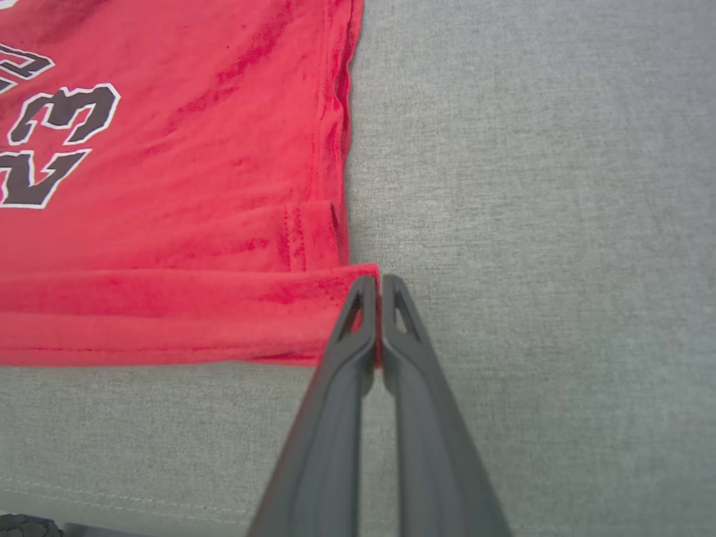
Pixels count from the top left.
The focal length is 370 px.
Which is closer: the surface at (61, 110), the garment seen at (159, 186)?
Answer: the garment seen at (159, 186)
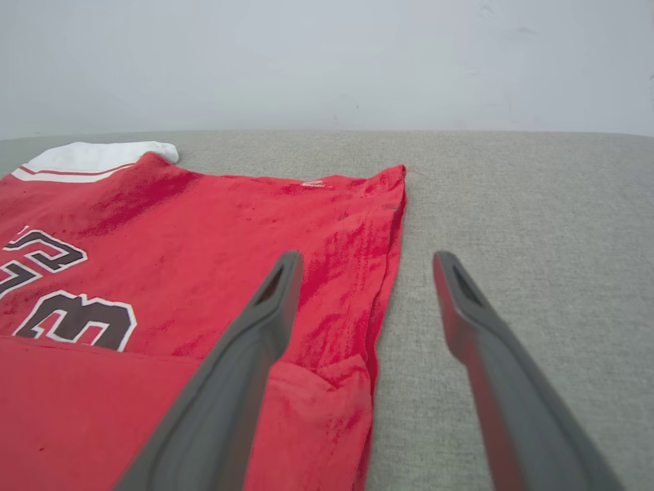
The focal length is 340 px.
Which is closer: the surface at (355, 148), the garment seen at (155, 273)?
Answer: the garment seen at (155, 273)
